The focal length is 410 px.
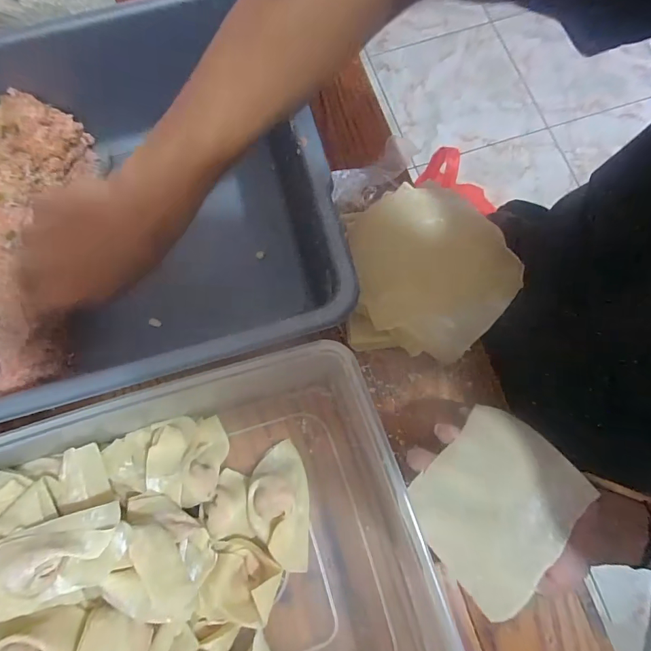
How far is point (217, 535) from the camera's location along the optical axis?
32.3 cm

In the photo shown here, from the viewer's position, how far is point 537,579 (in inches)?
11.32

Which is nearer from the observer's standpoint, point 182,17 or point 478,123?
point 182,17

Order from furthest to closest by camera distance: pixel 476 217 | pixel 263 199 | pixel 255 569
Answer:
pixel 263 199 → pixel 476 217 → pixel 255 569

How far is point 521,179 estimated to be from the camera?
3.691ft

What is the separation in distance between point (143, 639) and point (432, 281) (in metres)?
0.32

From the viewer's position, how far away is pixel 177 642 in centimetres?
28.6

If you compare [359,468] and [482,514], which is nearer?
[482,514]

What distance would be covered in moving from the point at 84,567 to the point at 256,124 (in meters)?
0.30

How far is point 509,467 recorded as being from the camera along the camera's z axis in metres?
0.31

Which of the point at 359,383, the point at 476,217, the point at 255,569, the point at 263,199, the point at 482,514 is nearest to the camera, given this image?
the point at 359,383

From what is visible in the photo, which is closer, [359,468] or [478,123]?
[359,468]

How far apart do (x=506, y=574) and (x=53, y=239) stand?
37.4 centimetres

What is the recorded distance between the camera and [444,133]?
3.883 ft

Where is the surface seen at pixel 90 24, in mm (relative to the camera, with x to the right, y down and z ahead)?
(-191, -245, 332)

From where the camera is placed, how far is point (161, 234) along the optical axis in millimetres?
276

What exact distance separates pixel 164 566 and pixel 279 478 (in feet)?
0.33

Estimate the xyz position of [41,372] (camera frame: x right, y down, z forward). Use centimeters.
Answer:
(-23.4, 3.9, 33.7)

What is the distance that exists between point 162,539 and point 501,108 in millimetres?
1320

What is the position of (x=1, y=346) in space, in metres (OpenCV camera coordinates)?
(-0.253, 0.016, 0.319)

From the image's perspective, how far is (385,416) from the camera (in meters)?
0.38

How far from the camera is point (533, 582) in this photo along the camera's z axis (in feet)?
0.94

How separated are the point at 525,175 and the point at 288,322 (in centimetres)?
111.2
